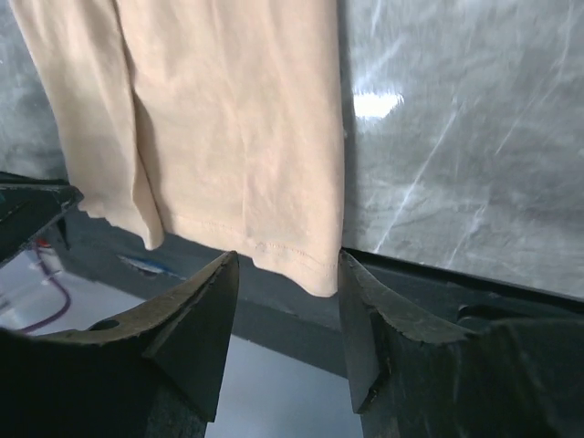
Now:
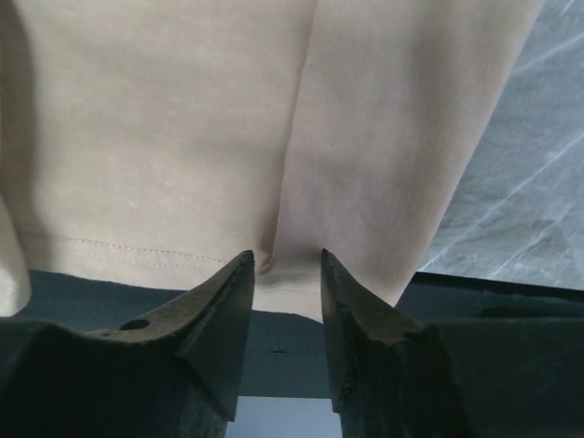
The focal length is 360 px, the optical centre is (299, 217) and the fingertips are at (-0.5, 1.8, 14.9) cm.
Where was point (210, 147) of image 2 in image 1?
[216, 158]
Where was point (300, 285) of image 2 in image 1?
[285, 252]
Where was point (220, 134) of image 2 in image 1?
[218, 150]
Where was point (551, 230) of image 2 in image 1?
[484, 215]
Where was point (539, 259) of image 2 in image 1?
[493, 249]
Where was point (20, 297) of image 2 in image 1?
[155, 240]
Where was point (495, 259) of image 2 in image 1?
[440, 246]
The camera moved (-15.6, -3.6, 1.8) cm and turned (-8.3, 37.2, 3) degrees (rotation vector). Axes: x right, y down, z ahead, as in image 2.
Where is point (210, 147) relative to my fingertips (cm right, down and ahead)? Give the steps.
In image 1: (216, 158)
Lens distortion: small
Without the rotation = (216, 158) rotated by (8.3, -37.2, -3) degrees = (-157, 68)
Shift in x = -157 - 210 = -367 px
Pixels from centre = -157 - 299 = -456 px
Depth = (focal length * move right - pixels from centre * move ahead) / shift = (360 * (-15.6) - (-456) * 1.8) / (-367) = (-5616 - (-820.8)) / (-367) = -4795.2 / (-367) = 13.1 cm
Right of the camera = (x - centre x) * depth / focal length = (210 - 299) * 13.1 / 360 = -3.2 cm
Down from the camera = (y - centre y) * depth / focal length = (147 - 217) * 13.1 / 360 = -2.5 cm
From the fingertips = (right, down, depth) - fingertips = (-3.2, -2.5, 13.1) - (-0.5, 1.8, 14.9) = (-2.7, -4.3, -1.8) cm
Would the fingertips close on that exact spot? no
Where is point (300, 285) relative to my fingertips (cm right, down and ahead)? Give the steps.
In image 1: (285, 252)
Lens distortion: small
Without the rotation = (285, 252) rotated by (8.3, -37.2, -3) degrees = (5, 209)
Shift in x = 5 - 300 = -295 px
Pixels from centre = 5 - 299 = -294 px
Depth = (focal length * move right - pixels from centre * move ahead) / shift = (360 * (-15.6) - (-294) * 1.8) / (-295) = (-5616 - (-529.2)) / (-295) = -5086.8 / (-295) = 17.2 cm
Right of the camera = (x - centre x) * depth / focal length = (300 - 299) * 17.2 / 360 = 0.0 cm
Down from the camera = (y - centre y) * depth / focal length = (285 - 217) * 17.2 / 360 = 3.2 cm
From the fingertips = (right, down, depth) - fingertips = (0.0, 3.2, 17.2) - (-0.5, 1.8, 14.9) = (0.5, 1.4, 2.3) cm
Would the fingertips close on that exact spot? no
